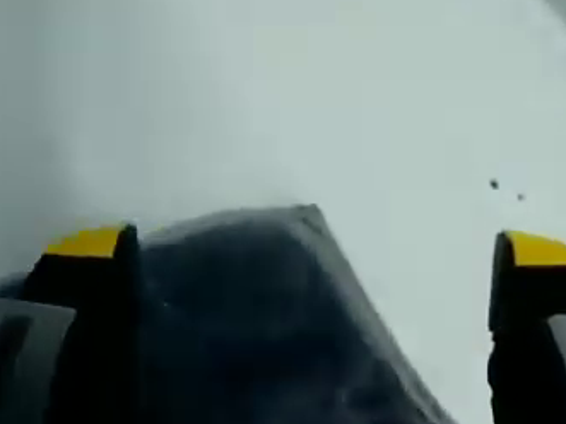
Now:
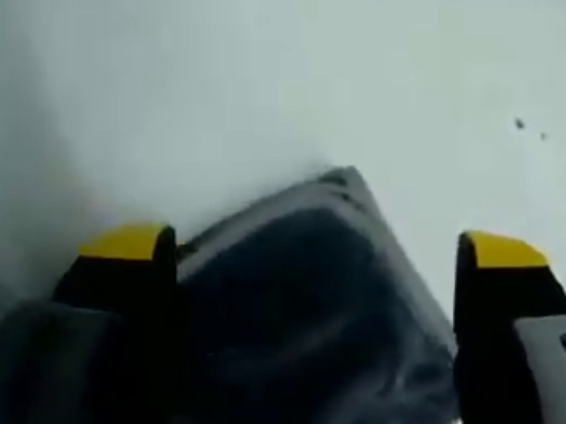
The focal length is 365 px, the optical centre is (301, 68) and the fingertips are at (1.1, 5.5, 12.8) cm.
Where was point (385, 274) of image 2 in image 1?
[333, 291]
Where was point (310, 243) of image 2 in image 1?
[267, 253]
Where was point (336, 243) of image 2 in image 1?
[288, 254]
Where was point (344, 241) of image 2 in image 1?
[296, 254]
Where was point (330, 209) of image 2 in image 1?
[286, 225]
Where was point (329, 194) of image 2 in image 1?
[288, 215]
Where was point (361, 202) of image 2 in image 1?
[318, 226]
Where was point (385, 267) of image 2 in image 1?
[333, 284]
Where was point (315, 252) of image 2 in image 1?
[271, 262]
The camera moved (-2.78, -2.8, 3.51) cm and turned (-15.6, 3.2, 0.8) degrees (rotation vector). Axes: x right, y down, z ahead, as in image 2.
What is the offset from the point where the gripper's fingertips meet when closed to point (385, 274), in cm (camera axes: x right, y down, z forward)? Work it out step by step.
Match in image 1: (333, 291)
Lens distortion: noticeable, but triangulation still works here
Corrected for the turn = (333, 291) rotated by (15.6, -3.2, -0.8) degrees = (312, 171)
Parallax in y = 171 - 274 = -103 px
Pixels from centre = 171 - 68 = 103 px
Depth = (focal length * move down - pixels from centre * move ahead) / parallax = (365 * (-2.8) - 103 * 3.51) / (-103) = (-1022 - 361.53) / (-103) = -1383.53 / (-103) = 13.4 cm
Right of the camera ~ 3.5 cm
Down from the camera ~ 8.7 cm
From the fingertips = (right, down, depth) - fingertips = (3.5, 8.7, 13.4) - (1.1, 5.5, 12.8) = (2.4, 3.2, 0.6) cm
Between the fingers? no
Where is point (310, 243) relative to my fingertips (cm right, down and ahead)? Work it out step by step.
Match in image 1: (267, 253)
Lens distortion: noticeable, but triangulation still works here
Corrected for the turn = (267, 253) rotated by (15.6, -3.2, -0.8) degrees = (252, 142)
Parallax in y = 142 - 243 = -101 px
Pixels from centre = 142 - 68 = 74 px
Depth = (focal length * move down - pixels from centre * move ahead) / parallax = (365 * (-2.8) - 74 * 3.51) / (-101) = (-1022 - 259.74) / (-101) = -1281.74 / (-101) = 12.7 cm
Right of the camera ~ 0.3 cm
Down from the camera ~ 6.6 cm
From the fingertips = (right, down, depth) - fingertips = (0.3, 6.6, 12.7) - (1.1, 5.5, 12.8) = (-0.8, 1.1, -0.1) cm
Between the fingers? maybe
